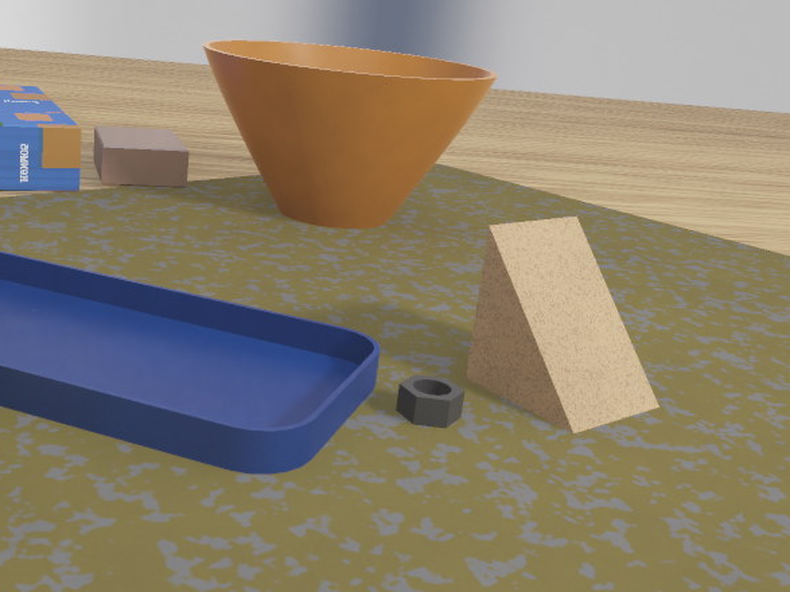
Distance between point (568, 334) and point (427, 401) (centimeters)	5.3
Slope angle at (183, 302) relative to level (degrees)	89
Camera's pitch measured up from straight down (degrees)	72
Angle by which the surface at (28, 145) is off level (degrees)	90
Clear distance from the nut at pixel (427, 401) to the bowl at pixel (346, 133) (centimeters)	16.9
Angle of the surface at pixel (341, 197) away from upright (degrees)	31
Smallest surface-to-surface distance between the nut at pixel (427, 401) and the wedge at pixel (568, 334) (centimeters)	2.1
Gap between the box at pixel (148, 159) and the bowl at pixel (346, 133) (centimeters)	3.6
